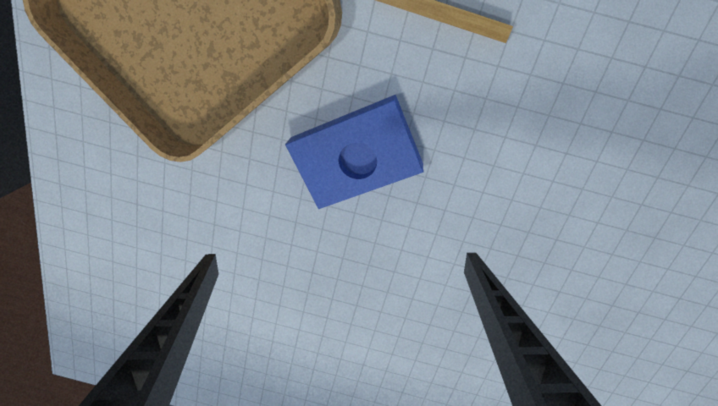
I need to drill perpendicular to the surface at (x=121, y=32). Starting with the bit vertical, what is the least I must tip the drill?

0°

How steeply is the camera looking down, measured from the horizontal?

63°

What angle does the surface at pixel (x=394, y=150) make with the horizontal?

0°

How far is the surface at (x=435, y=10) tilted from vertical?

90°

